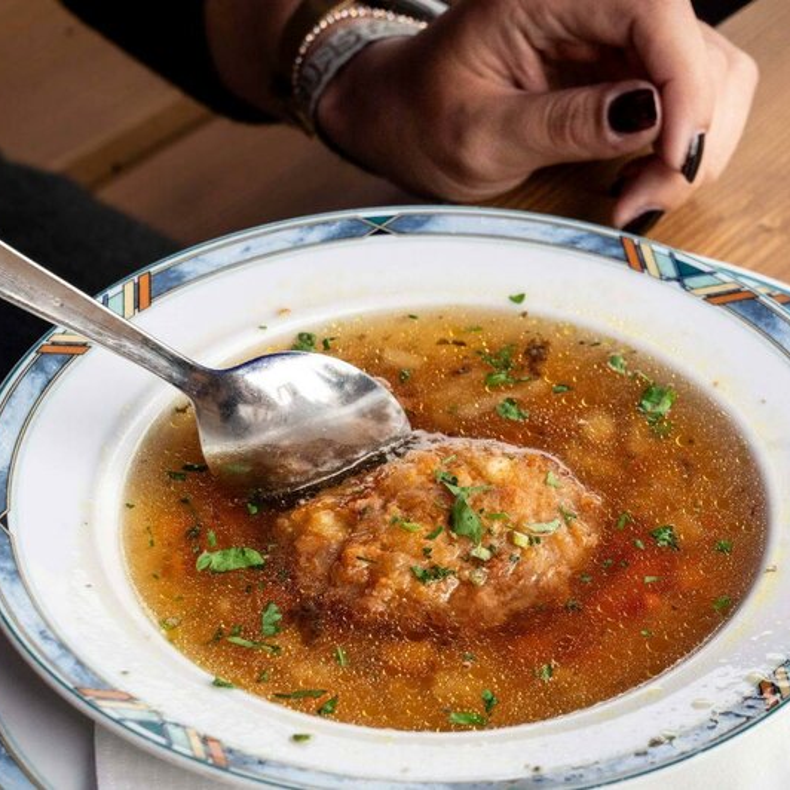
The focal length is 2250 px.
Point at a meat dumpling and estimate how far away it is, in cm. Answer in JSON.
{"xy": [444, 538], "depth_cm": 54.1}
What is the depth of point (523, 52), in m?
0.686
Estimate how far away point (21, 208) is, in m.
0.745
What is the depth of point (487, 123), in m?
0.664
